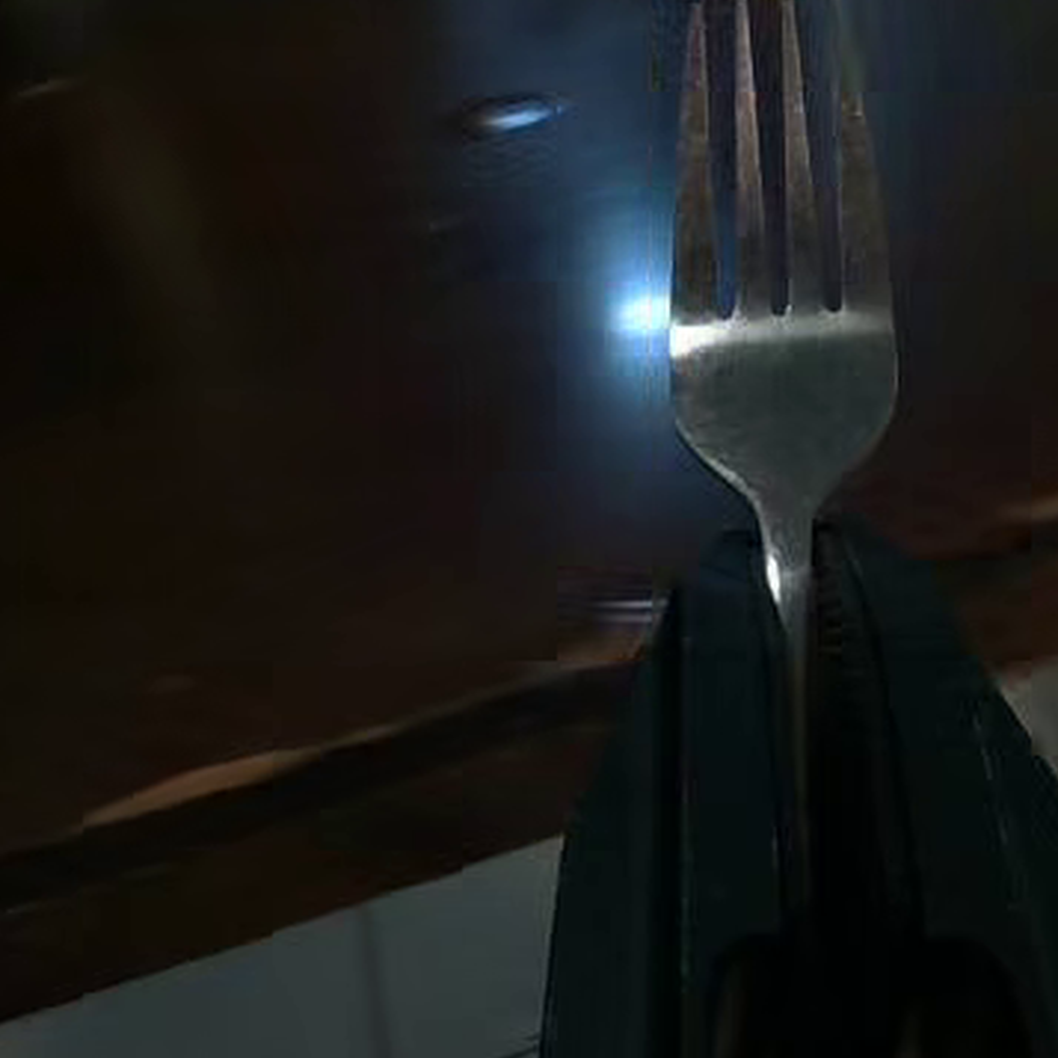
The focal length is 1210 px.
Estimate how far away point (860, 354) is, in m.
0.119
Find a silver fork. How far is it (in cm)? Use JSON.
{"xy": [780, 380], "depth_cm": 11.8}
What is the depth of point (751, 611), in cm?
9.0
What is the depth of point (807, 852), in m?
0.084
